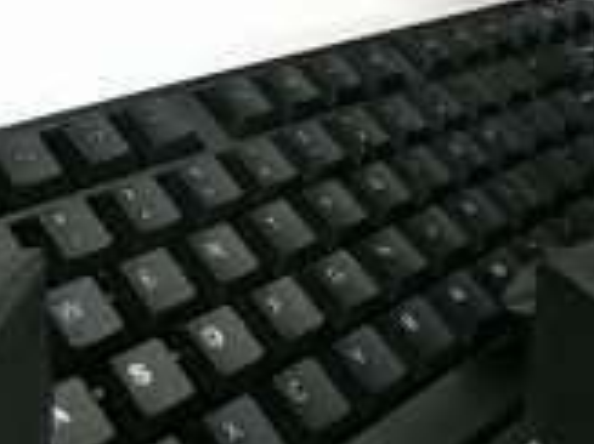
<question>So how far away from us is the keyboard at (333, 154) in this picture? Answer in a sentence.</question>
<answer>In this image, the depth of the keyboard at (333, 154) is roughly 217 mm.</answer>
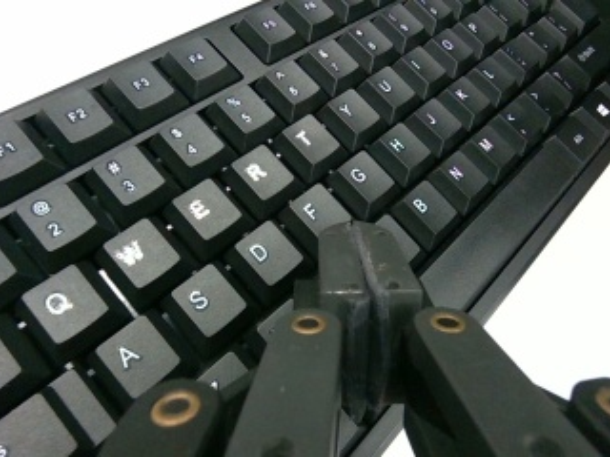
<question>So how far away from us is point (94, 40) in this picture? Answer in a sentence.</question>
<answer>In this image, the depth of point (94, 40) is roughly 149 mm.</answer>
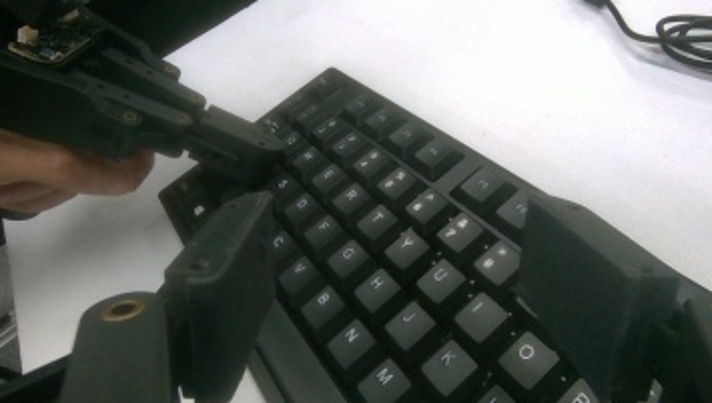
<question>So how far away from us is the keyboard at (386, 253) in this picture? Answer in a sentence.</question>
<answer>In this image, the depth of the keyboard at (386, 253) is roughly 168 mm.</answer>
